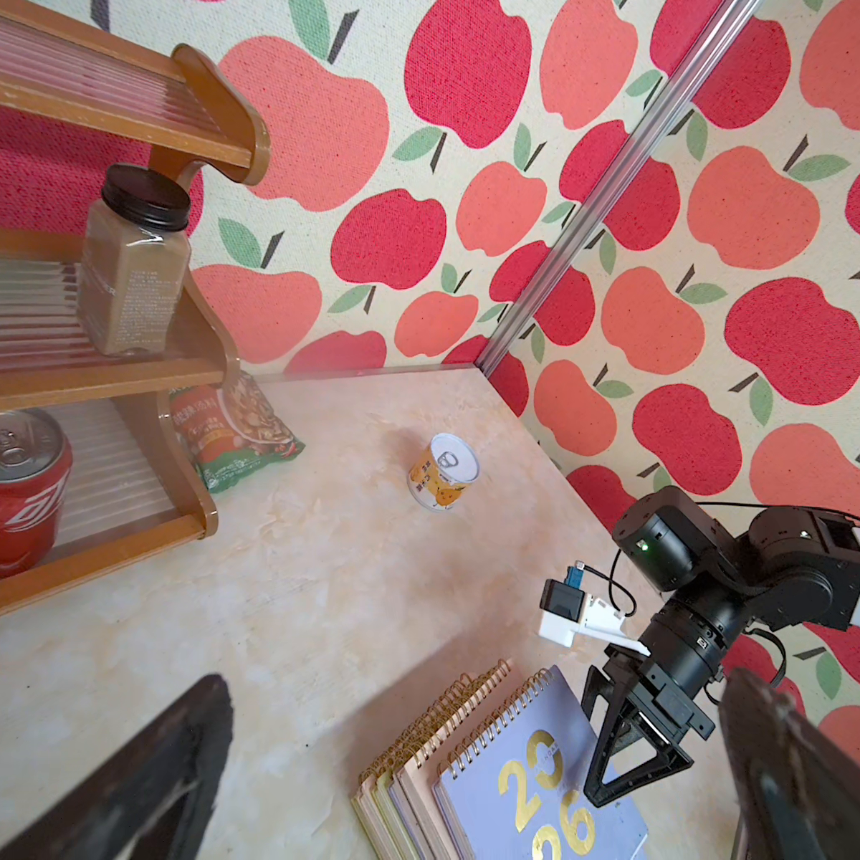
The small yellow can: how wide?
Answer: 6.6 cm.
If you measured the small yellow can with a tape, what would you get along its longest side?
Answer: 9.3 cm.
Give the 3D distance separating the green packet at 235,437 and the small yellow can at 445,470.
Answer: 23.3 cm.
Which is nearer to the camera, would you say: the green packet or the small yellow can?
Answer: The green packet.
